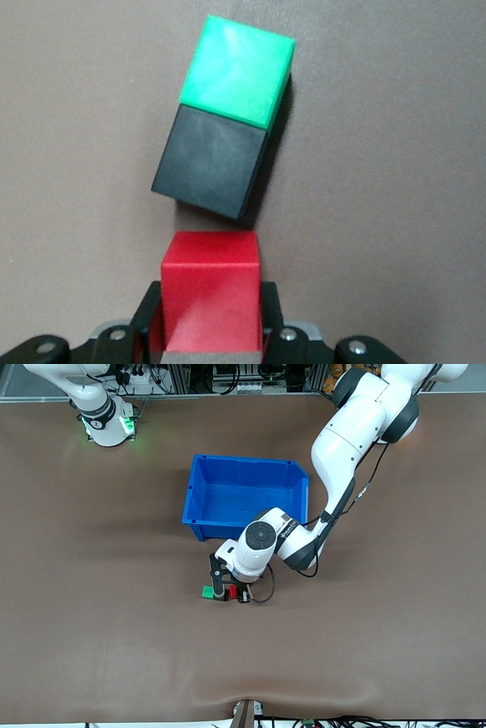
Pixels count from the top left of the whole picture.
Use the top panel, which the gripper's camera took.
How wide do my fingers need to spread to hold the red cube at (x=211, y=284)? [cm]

Approx. 3.4 centimetres.

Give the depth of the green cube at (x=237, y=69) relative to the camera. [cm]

Approx. 15.3 centimetres.

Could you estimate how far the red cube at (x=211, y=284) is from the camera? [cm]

Approx. 13.5 centimetres.

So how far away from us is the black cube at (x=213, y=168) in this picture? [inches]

Approx. 6.0 inches.

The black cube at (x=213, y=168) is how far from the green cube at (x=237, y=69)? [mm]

Approx. 40 millimetres.

